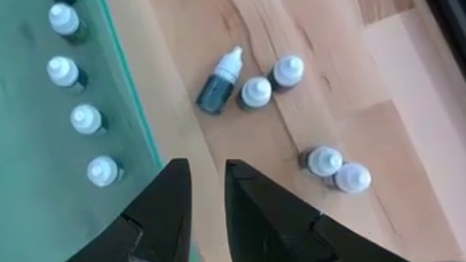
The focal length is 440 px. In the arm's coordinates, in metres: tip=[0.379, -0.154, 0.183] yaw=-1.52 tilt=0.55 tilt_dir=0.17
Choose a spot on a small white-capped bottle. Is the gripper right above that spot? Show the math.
Small white-capped bottle: at (106, 171)
Going straight down, the gripper lands at: (209, 187)
Offset right in the image ≈ -0.062 m
Offset up in the image ≈ 0.008 m
Image right, in the arm's axes = (cos(yaw), sin(yaw)) = (cos(-1.52), sin(-1.52)) = (0.051, -0.999)
Image up, in the arm's axes = (-sin(yaw), cos(yaw)) = (0.999, 0.051)
Move = offset right × image right + offset up × image up = -0.062 × (0.051, -0.999) + 0.008 × (0.999, 0.051) = (0.005, 0.062) m
Target = tip + move = (0.379, -0.154) + (0.005, 0.062) = (0.384, -0.092) m
Length of the move = √(0.005² + 0.062²) = 0.062 m
Lined up (within 0.02 m)? 0.062 ≥ 0.02, so no
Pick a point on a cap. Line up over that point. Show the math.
Cap: at (64, 22)
Going straight down, the gripper lands at: (209, 187)
Offset right in the image ≈ -0.092 m
Offset up in the image ≈ 0.103 m
Image right, in the arm's axes = (cos(yaw), sin(yaw)) = (cos(-1.52), sin(-1.52)) = (0.051, -0.999)
Image up, in the arm's axes = (-sin(yaw), cos(yaw)) = (0.999, 0.051)
Move = offset right × image right + offset up × image up = -0.092 × (0.051, -0.999) + 0.103 × (0.999, 0.051) = (0.098, 0.097) m
Target = tip + move = (0.379, -0.154) + (0.098, 0.097) = (0.477, -0.057) m
Length of the move = √(0.098² + 0.097²) = 0.138 m
Already lined up (within 0.02 m)? 0.138 ≥ 0.02, so no
